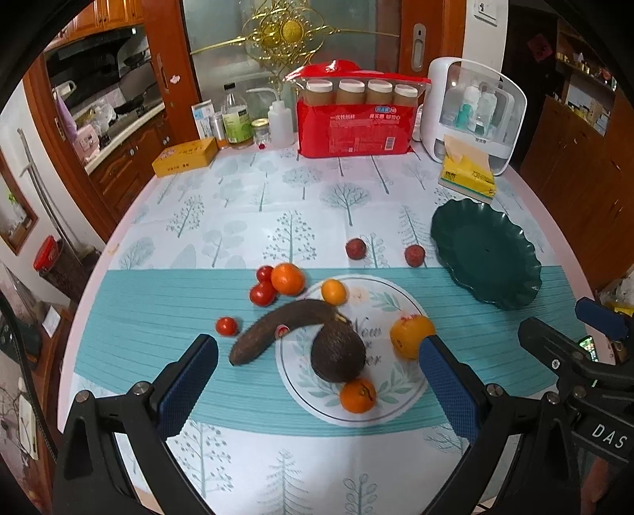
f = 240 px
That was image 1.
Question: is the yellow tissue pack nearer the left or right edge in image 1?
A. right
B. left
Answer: A.

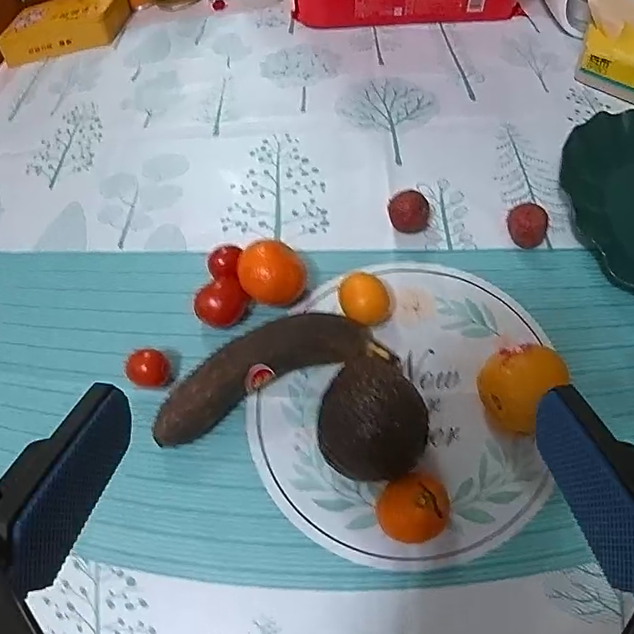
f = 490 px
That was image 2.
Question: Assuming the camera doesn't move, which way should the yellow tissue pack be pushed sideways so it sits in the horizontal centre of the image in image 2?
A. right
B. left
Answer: B.

